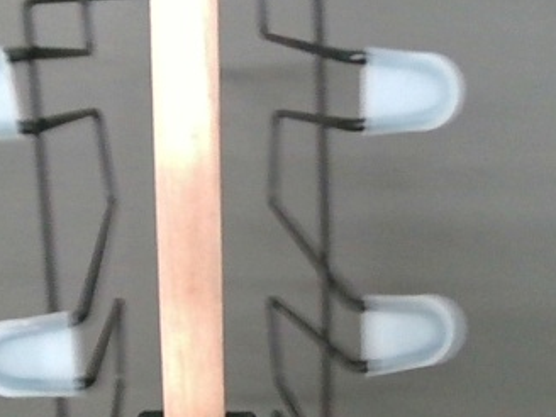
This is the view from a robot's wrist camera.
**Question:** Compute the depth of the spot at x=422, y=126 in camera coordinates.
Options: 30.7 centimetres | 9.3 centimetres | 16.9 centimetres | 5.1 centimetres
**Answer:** 16.9 centimetres

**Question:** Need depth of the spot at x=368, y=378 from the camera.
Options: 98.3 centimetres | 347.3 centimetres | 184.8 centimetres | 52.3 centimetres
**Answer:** 52.3 centimetres

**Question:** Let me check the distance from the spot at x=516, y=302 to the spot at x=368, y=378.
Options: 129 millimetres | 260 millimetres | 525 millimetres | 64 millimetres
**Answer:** 129 millimetres

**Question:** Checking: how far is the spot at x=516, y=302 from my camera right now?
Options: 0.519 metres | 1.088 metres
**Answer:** 0.519 metres

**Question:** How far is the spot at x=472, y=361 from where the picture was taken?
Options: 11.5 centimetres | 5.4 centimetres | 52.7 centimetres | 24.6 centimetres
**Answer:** 52.7 centimetres

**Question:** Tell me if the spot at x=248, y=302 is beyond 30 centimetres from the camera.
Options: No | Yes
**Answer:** Yes

